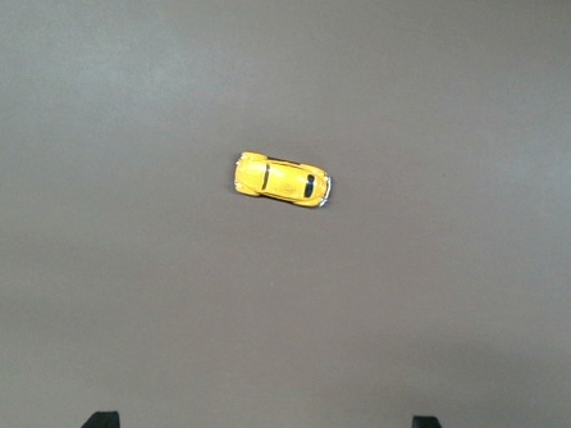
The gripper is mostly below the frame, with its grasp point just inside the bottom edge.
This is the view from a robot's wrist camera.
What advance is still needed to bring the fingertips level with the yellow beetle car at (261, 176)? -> 15.8 inches
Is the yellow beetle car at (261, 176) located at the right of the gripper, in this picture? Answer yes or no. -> no
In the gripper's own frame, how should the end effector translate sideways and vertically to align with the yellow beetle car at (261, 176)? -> left 1.2 inches; up 3.6 inches
